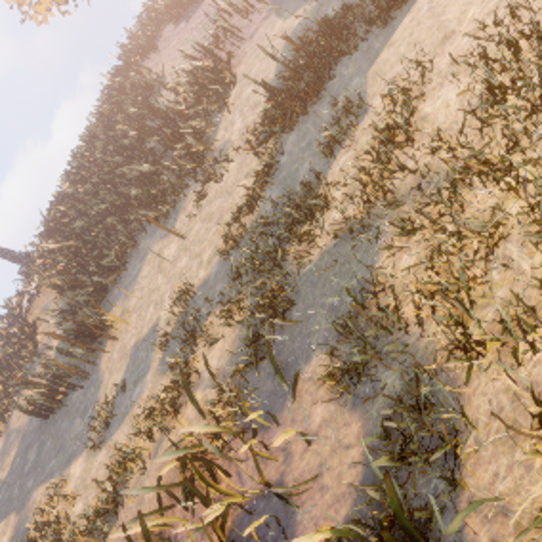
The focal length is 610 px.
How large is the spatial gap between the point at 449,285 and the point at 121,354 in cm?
1169

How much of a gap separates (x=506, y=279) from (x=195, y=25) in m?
24.2

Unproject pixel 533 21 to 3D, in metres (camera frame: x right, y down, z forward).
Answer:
(2.69, -2.56, 5.63)

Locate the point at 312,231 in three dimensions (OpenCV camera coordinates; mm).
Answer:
(643, -625, 9205)

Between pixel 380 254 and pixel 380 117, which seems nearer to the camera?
pixel 380 254

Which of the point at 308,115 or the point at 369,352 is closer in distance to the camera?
the point at 369,352

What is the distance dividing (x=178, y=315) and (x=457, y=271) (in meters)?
8.32

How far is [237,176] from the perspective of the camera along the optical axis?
14034 mm

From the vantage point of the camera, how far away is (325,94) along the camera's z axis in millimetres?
11414

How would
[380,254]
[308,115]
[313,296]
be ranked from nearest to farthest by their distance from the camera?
1. [380,254]
2. [313,296]
3. [308,115]

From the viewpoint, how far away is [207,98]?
1849 cm

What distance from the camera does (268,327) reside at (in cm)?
911

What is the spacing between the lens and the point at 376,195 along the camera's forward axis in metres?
7.57

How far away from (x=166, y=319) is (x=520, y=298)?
926 cm

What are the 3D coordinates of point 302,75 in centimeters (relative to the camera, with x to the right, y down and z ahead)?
(69, -433, 1302)

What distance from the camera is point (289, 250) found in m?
9.42

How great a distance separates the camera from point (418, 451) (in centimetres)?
479

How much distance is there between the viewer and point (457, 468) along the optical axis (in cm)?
464

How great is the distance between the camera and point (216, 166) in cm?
1575

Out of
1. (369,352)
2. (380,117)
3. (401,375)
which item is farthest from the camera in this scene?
(380,117)

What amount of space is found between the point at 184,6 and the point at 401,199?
27003mm

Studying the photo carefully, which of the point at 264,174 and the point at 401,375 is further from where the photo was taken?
the point at 264,174

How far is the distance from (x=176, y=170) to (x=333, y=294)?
12629 millimetres
